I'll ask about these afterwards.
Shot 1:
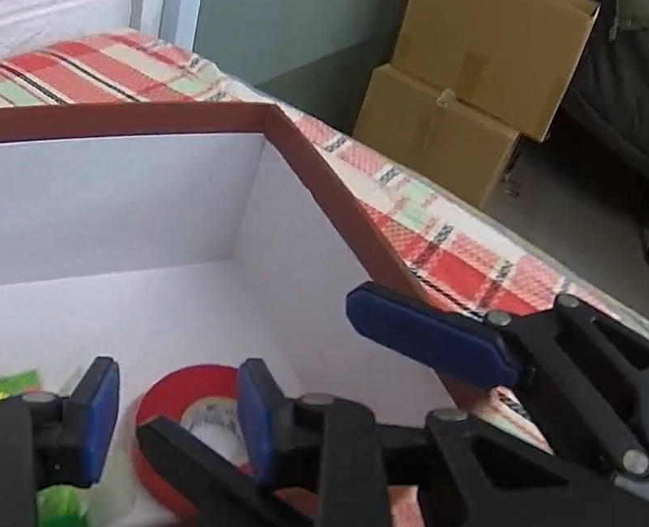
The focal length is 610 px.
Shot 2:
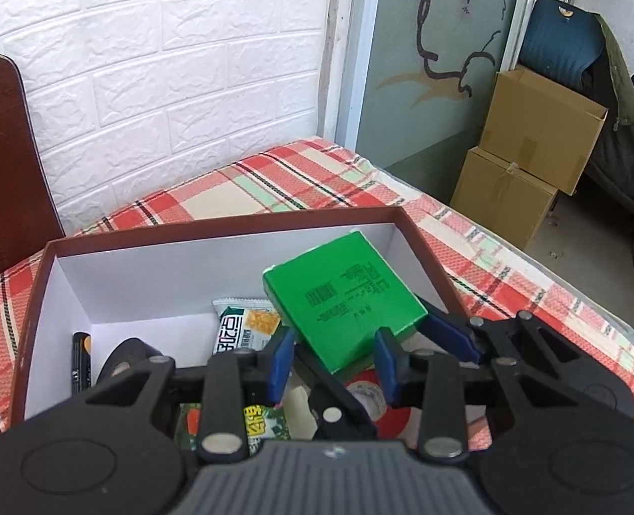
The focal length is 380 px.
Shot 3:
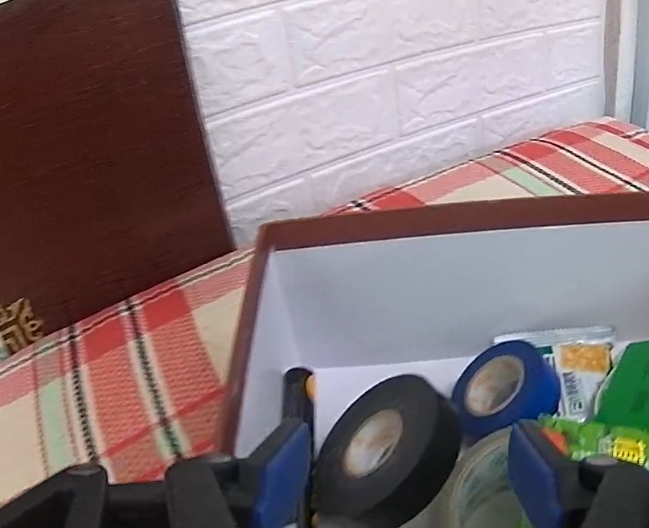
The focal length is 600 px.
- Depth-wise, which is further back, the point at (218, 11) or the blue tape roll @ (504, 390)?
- The farther one is the point at (218, 11).
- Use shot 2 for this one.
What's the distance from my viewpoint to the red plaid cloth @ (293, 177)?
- The camera is 47.6 centimetres from the red plaid cloth @ (293, 177).
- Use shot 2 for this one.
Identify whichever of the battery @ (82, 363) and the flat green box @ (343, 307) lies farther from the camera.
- The battery is more distant.
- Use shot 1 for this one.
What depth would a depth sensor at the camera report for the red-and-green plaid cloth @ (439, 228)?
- It's 41.8 centimetres away.
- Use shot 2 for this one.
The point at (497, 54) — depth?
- Maybe 103.7 centimetres.
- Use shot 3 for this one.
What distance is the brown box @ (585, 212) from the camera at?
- About 27.3 centimetres.
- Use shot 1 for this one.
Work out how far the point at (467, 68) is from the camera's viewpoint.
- It's about 112.0 centimetres away.
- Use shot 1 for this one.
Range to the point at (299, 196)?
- Looks like 27.2 centimetres.
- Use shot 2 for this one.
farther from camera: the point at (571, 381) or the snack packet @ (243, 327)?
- The snack packet @ (243, 327), it's more distant.
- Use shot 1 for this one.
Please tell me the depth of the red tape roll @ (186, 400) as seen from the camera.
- Approximately 24.6 centimetres.
